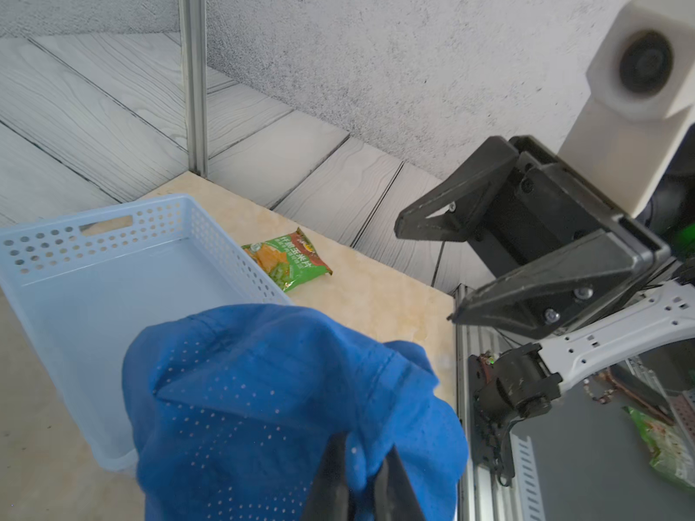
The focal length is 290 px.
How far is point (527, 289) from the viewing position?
0.124m

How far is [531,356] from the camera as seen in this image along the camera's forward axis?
42.4cm

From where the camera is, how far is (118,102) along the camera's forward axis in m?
0.490

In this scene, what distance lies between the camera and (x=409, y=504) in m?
0.060

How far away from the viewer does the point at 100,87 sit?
456mm

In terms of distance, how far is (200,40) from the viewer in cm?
56.8

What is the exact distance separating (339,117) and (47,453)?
61.9cm

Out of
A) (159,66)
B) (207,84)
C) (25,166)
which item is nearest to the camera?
(25,166)

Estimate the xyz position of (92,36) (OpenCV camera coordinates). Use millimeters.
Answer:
(-353, -290, 426)

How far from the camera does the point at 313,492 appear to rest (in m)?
0.064

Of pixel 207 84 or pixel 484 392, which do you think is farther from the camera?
pixel 207 84

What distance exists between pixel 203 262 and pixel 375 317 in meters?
0.331

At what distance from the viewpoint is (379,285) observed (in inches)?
25.15

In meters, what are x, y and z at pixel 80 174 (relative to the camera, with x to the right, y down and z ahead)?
(-0.418, -0.125, 0.468)

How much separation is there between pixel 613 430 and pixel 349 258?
0.639 m

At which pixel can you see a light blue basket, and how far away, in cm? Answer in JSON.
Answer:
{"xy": [59, 234], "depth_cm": 39.4}

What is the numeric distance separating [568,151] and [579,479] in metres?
0.579

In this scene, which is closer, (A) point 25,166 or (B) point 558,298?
(B) point 558,298
